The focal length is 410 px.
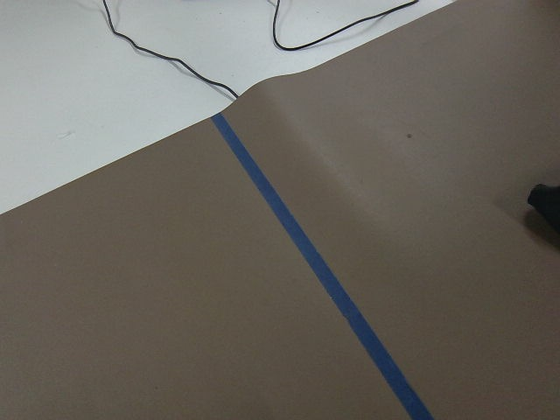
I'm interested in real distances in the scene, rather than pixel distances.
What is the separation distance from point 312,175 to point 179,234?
110mm

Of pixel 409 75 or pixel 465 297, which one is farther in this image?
pixel 409 75

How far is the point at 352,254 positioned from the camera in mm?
276

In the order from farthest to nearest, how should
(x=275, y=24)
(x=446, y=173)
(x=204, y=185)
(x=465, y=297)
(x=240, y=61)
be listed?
(x=275, y=24), (x=240, y=61), (x=204, y=185), (x=446, y=173), (x=465, y=297)

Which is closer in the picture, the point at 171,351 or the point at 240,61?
the point at 171,351

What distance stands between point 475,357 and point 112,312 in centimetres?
22.9

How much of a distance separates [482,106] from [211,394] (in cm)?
29.8

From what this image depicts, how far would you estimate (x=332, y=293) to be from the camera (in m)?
0.26

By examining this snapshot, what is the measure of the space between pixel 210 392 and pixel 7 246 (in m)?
0.20

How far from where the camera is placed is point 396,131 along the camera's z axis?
32.9 cm

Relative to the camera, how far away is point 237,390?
239mm

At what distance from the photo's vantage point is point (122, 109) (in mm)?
538

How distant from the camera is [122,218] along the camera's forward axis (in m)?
0.32

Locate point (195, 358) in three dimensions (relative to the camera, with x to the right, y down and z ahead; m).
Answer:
(-0.052, 0.090, 0.252)

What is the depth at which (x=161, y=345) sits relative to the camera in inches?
10.18

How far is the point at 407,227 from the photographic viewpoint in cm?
28.2

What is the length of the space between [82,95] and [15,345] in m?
0.40

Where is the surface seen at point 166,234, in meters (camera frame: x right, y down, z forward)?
(-0.084, 0.016, 0.302)

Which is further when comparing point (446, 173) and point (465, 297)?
point (446, 173)

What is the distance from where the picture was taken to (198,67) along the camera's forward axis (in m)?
0.57

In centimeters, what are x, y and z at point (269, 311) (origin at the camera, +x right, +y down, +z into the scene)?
(-0.7, 6.3, 26.2)

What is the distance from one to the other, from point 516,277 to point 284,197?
0.16 metres

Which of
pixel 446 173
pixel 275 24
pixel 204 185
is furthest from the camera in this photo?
pixel 275 24
